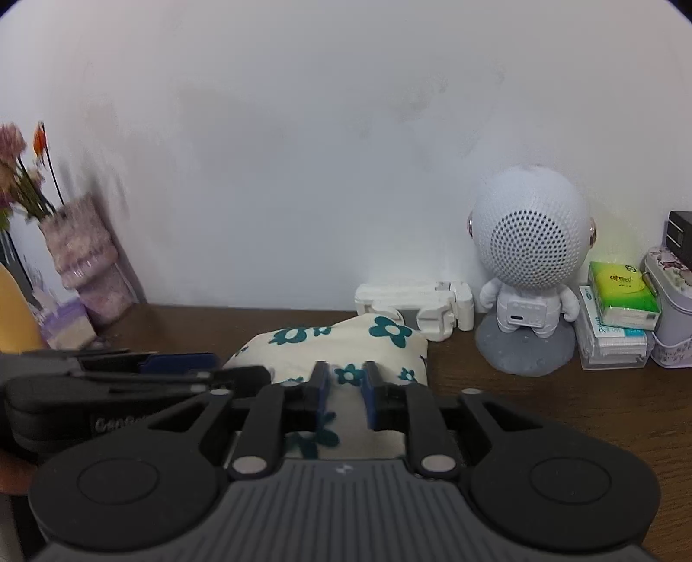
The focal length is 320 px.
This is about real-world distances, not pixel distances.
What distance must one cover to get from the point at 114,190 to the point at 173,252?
0.174 meters

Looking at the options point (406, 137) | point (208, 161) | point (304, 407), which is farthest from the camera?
point (208, 161)

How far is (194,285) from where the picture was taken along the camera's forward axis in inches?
17.66

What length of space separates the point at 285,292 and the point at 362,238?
0.125 metres

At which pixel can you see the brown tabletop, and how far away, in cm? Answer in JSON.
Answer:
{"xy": [562, 411], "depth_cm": 16.2}

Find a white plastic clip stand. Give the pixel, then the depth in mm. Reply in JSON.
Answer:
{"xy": [415, 305], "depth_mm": 258}

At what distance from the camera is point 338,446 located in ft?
0.385

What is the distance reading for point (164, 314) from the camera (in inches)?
18.02

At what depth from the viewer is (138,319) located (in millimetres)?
475

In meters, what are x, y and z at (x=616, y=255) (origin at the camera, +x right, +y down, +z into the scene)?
(0.220, -0.032, 0.193)

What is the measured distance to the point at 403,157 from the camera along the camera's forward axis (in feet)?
0.775

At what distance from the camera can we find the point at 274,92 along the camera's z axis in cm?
24.4

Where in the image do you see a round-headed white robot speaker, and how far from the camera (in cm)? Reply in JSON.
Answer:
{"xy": [530, 260], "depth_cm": 16.3}

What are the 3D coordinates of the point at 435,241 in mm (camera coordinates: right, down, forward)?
(75, -45, 264)

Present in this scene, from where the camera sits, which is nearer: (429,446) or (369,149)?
(429,446)

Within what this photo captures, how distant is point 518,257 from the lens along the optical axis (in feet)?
0.550

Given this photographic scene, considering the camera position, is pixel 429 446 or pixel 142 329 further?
pixel 142 329

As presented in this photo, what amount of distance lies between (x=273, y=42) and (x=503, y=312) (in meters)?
0.293

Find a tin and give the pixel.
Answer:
[671, 315]

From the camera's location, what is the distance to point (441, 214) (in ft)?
0.817

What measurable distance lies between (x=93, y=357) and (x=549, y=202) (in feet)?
0.911
